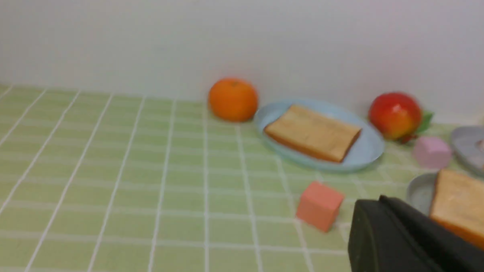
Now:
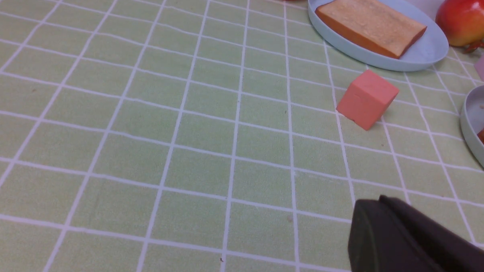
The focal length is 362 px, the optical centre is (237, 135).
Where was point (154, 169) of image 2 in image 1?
out of view
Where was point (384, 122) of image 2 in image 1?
[339, 222]
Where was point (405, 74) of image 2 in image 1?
[351, 174]
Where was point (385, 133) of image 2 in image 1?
[341, 234]
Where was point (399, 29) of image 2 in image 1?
[337, 135]
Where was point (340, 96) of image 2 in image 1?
[297, 203]
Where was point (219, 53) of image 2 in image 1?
[183, 181]
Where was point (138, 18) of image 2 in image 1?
[108, 160]
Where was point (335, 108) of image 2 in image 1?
[294, 215]
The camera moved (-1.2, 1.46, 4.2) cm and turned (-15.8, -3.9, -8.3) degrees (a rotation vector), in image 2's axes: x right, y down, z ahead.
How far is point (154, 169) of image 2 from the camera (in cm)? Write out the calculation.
Same point in image 1: out of view, so can't triangulate
Depth ≈ 25.4 cm
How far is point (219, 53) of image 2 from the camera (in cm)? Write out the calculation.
Same point in image 1: (183, 181)
Lens distortion: small
Without the rotation = (183, 181) rotated by (15.8, 3.9, 8.3) degrees = (209, 74)
Shift in y = 74 - 53 = 21 px
Pixels from centre = 74 - 135 = -61 px
Depth = (focal length · move down - pixels from centre · move ahead) / shift = (362 · 1.46 - (-61) · 4.2) / 21 = (528.52 - (-256.2)) / 21 = 784.72 / 21 = 37.4 cm
